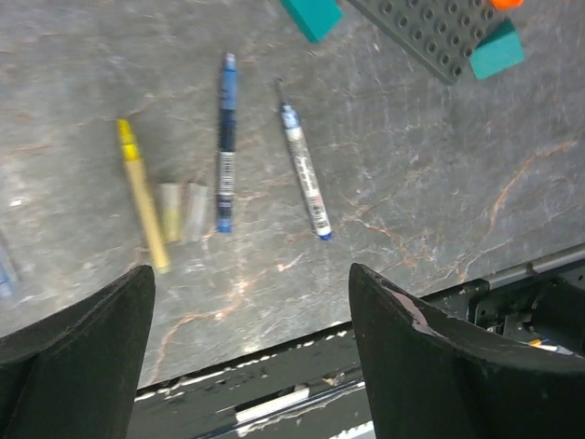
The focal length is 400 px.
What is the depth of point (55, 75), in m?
0.234
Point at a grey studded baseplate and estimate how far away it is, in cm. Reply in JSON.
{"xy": [439, 28], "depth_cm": 29.6}
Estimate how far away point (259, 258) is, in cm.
31.2
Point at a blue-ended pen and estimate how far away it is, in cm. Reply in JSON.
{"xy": [224, 193], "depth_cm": 28.0}
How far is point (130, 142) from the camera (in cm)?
25.1
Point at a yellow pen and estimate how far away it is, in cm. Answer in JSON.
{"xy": [131, 157], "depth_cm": 25.3}
